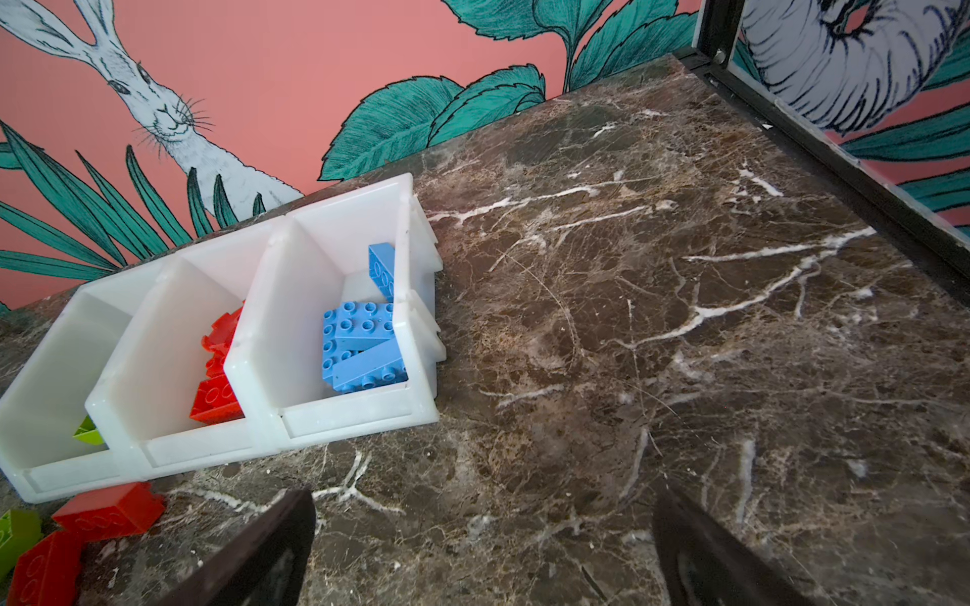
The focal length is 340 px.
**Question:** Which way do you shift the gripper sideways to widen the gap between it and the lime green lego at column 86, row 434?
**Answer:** right

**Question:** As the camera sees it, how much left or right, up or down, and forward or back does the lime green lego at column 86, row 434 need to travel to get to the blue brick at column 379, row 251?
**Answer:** right: 244 mm; up: 148 mm; forward: 18 mm

